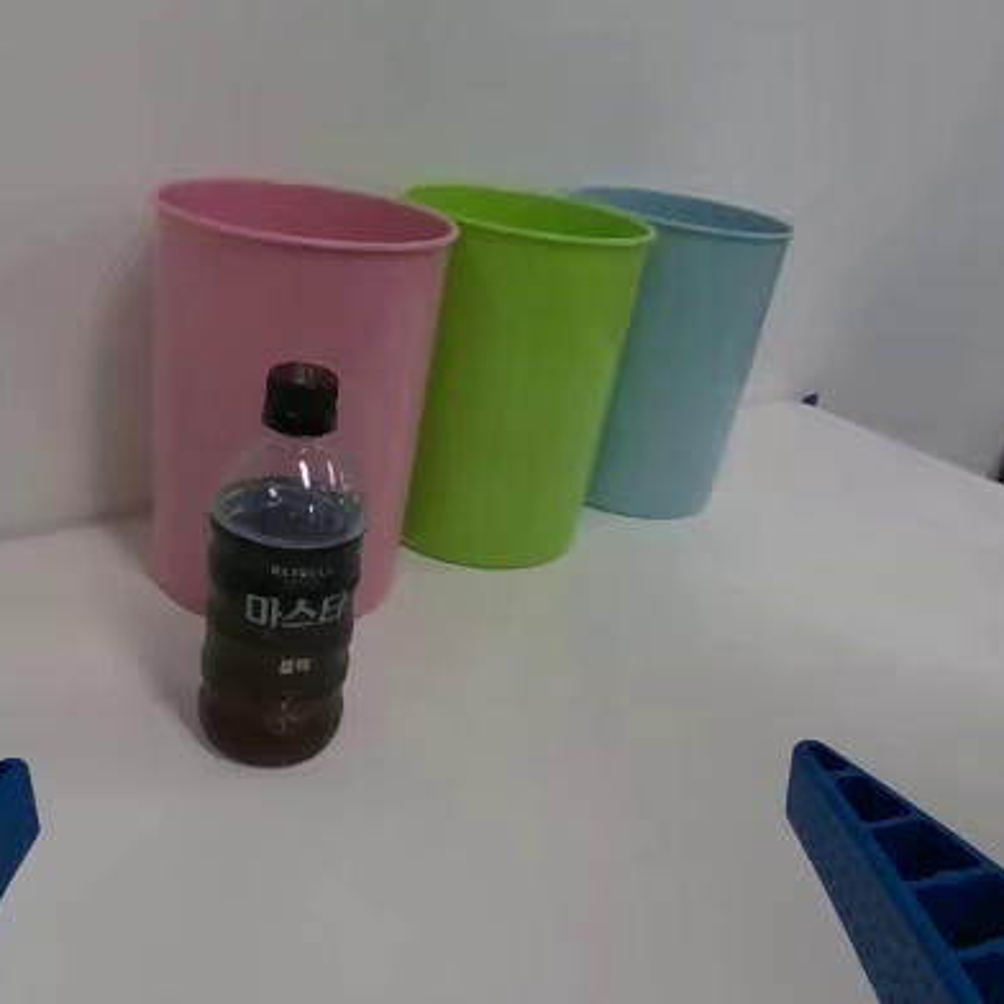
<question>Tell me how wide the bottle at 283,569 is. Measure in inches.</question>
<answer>approximately 2.6 inches</answer>
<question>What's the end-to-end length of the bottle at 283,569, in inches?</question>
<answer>approximately 7.4 inches</answer>
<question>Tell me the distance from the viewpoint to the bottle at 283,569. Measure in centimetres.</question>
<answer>approximately 41.8 centimetres</answer>
